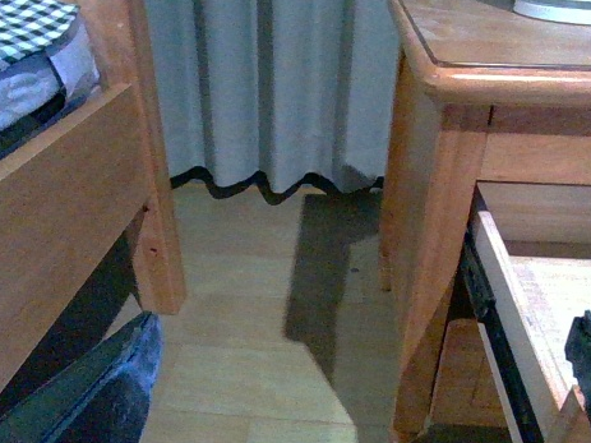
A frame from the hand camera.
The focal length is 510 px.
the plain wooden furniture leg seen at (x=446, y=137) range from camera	38 centimeters.
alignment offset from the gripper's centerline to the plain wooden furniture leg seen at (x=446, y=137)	9 centimeters right, 6 centimeters down.
